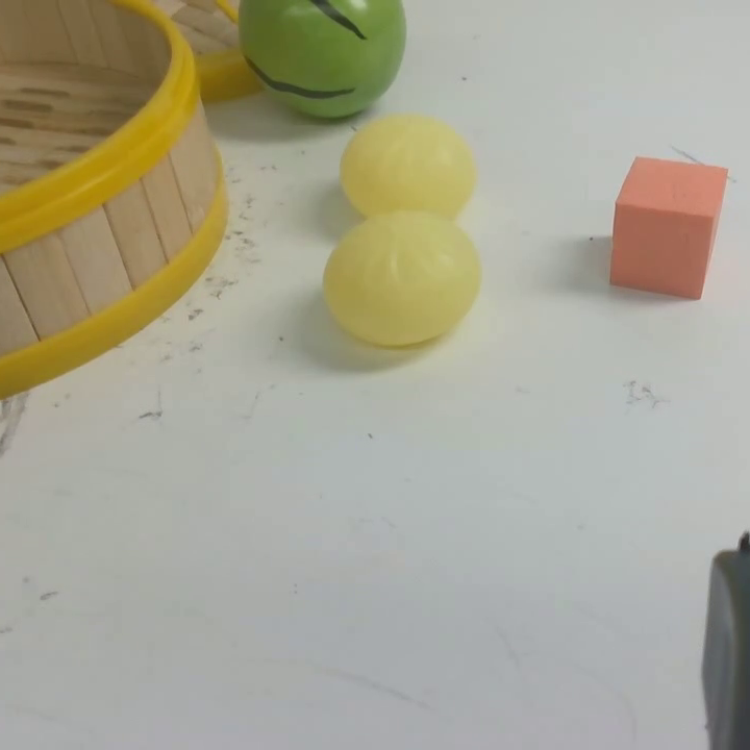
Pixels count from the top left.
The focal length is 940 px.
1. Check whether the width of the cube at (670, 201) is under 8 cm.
Yes
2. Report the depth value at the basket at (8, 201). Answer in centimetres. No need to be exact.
~29 cm
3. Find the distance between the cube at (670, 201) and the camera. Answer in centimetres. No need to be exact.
~34 cm
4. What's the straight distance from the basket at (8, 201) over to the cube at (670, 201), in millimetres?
~217 mm
